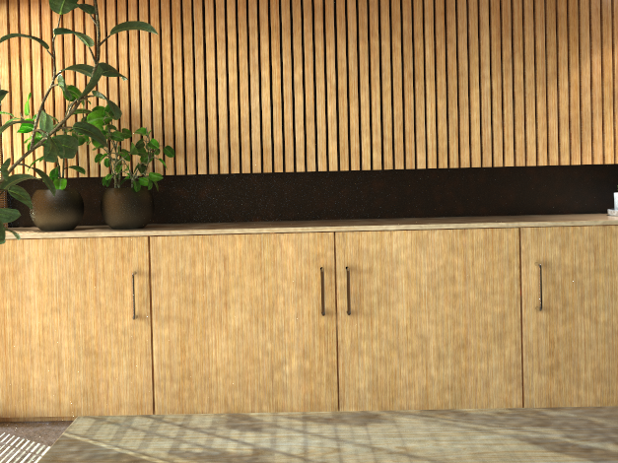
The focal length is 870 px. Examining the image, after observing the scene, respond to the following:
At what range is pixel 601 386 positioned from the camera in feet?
19.4

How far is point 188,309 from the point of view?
5828 mm

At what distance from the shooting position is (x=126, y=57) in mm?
6301

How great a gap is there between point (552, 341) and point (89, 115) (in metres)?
3.50

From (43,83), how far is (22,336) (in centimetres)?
186

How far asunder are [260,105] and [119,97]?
107 centimetres

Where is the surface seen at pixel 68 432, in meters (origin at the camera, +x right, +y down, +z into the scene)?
(-0.67, 0.56, 2.43)

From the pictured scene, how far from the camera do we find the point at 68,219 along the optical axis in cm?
595

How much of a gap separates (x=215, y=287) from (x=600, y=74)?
10.4 ft

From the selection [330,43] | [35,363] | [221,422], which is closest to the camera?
[221,422]

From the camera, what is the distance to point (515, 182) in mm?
6616

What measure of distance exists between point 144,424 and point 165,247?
3.36 m

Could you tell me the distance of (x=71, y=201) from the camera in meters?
5.95

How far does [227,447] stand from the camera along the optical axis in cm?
228

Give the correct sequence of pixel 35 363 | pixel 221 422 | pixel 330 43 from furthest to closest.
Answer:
1. pixel 330 43
2. pixel 35 363
3. pixel 221 422

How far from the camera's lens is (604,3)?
20.8 ft

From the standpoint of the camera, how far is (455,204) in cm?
662

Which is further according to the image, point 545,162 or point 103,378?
point 545,162

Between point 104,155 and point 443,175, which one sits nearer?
point 104,155

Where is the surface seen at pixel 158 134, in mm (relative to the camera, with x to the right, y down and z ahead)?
(-1106, -712, 6345)

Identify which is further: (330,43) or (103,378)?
(330,43)

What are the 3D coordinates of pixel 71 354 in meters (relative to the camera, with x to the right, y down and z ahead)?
(-1.59, 0.82, 5.83)

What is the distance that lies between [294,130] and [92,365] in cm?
225
